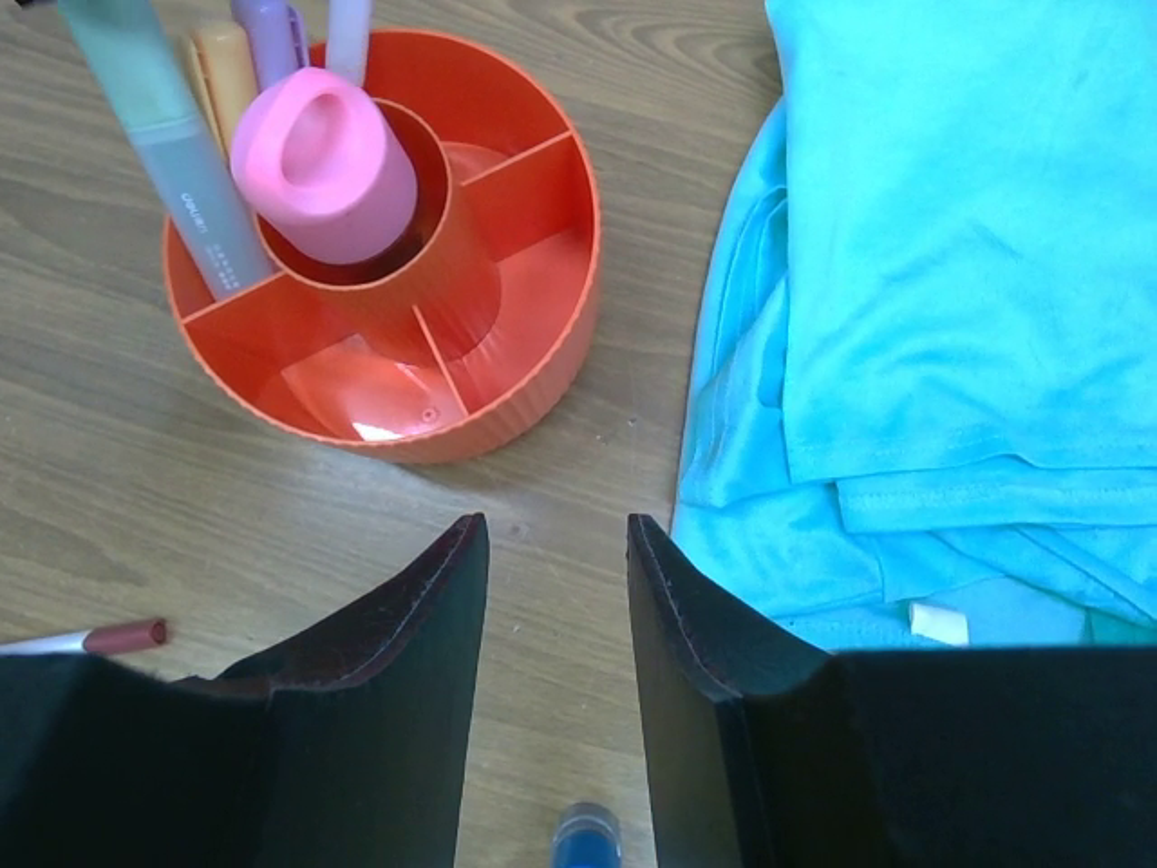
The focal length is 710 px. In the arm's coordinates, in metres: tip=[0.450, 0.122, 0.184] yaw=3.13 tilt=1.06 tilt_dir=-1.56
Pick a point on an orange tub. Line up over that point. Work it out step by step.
Orange tub: pixel (472, 353)
Where the gripper would land: (586, 553)
Error right in the image ~ -0.046 m
Error up in the image ~ 0.082 m
Image right, in the arm's axes = (cos(yaw), sin(yaw)) = (cos(3.13), sin(3.13)) = (-1.000, 0.012)
Image up, in the arm's axes = (-sin(yaw), cos(yaw)) = (-0.012, -1.000)
Move = error right * image right + error up * image up = -0.046 * (-1.000, 0.012) + 0.082 * (-0.012, -1.000) = (0.045, -0.083) m
Target = tip + move = (0.450, 0.122) + (0.045, -0.083) = (0.495, 0.039) m
Distance to move = sqrt(0.045**2 + (-0.083)**2) = 0.094 m
Already lined up (within 0.02 m)? 0.094 >= 0.02, so no
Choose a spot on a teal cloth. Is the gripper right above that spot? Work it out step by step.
Teal cloth: pixel (933, 434)
Where the gripper would land: (586, 553)
Error right in the image ~ 0.146 m
Error up in the image ~ 0.046 m
Image right, in the arm's axes = (cos(yaw), sin(yaw)) = (cos(3.13), sin(3.13)) = (-1.000, 0.012)
Image up, in the arm's axes = (-sin(yaw), cos(yaw)) = (-0.012, -1.000)
Move = error right * image right + error up * image up = 0.146 * (-1.000, 0.012) + 0.046 * (-0.012, -1.000) = (-0.147, -0.044) m
Target = tip + move = (0.450, 0.122) + (-0.147, -0.044) = (0.303, 0.078) m
Distance to move = sqrt((-0.147)**2 + (-0.044)**2) = 0.153 m
Lined up (within 0.02 m)? 0.153 >= 0.02, so no
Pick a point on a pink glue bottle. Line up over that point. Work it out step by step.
Pink glue bottle: pixel (319, 163)
Where the gripper would land: (586, 553)
Error right in the image ~ -0.059 m
Error up in the image ~ 0.092 m
Image right, in the arm's axes = (cos(yaw), sin(yaw)) = (cos(3.13), sin(3.13)) = (-1.000, 0.012)
Image up, in the arm's axes = (-sin(yaw), cos(yaw)) = (-0.012, -1.000)
Move = error right * image right + error up * image up = -0.059 * (-1.000, 0.012) + 0.092 * (-0.012, -1.000) = (0.058, -0.093) m
Target = tip + move = (0.450, 0.122) + (0.058, -0.093) = (0.508, 0.029) m
Distance to move = sqrt(0.058**2 + (-0.093)**2) = 0.110 m
Already lined up (within 0.02 m)? 0.110 >= 0.02, so no
